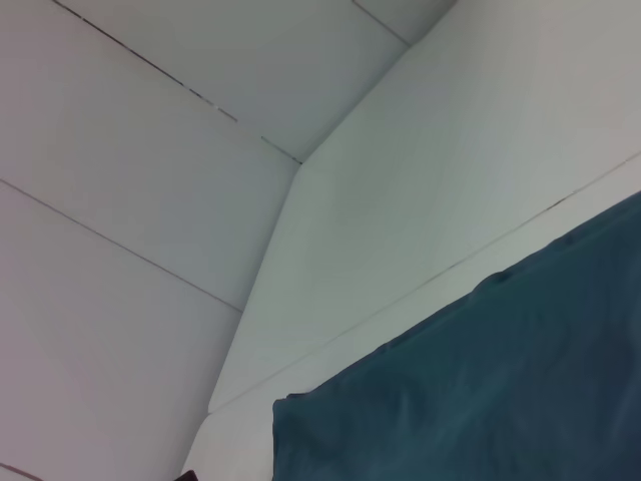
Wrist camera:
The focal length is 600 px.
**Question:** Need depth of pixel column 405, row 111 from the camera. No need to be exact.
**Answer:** About 0.90 m.

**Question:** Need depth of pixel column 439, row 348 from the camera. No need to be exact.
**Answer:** About 0.49 m.

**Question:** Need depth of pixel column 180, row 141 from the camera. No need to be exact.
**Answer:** About 1.18 m.

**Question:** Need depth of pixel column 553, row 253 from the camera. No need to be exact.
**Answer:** About 0.43 m.

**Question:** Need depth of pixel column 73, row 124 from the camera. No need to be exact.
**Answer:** About 1.07 m.

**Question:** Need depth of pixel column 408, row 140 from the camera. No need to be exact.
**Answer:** About 0.82 m.

